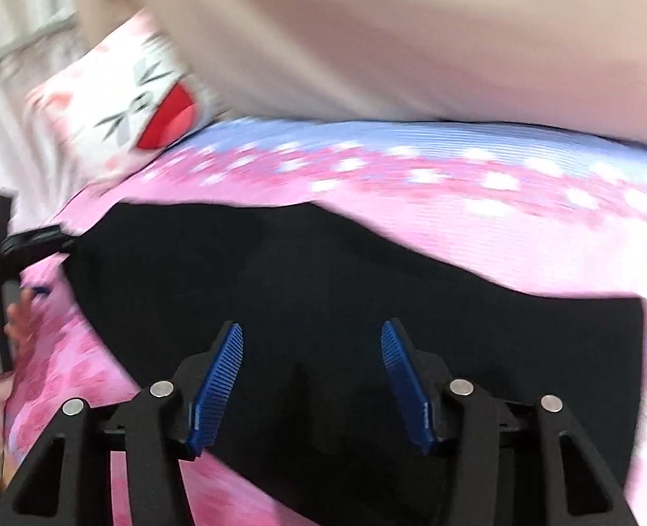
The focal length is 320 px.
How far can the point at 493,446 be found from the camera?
0.178ft

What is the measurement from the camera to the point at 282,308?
0.242 meters

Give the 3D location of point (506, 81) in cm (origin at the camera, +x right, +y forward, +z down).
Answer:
(23.3, 30.6, -22.1)

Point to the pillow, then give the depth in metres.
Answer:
(124, 116), 0.529 metres

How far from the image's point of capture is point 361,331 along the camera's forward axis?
21.5cm

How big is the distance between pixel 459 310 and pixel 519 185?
21.1cm

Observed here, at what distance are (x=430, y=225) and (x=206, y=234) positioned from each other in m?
0.231

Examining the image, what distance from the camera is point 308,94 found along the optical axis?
0.501 meters

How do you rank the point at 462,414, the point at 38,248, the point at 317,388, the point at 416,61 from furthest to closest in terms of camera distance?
the point at 416,61 > the point at 38,248 > the point at 317,388 > the point at 462,414

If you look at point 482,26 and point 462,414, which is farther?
point 482,26

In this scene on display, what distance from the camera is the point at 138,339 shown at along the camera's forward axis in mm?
251

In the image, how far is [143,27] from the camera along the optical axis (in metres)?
0.504

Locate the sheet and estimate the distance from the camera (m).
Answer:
(546, 236), 0.255 m

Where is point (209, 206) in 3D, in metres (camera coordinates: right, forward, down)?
(-0.137, 0.364, -0.067)

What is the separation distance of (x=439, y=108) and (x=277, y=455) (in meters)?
0.468

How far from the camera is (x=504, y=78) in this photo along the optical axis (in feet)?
0.996

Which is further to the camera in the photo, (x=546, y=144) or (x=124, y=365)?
(x=546, y=144)

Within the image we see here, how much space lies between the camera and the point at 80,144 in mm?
514

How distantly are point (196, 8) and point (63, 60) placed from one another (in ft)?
1.420
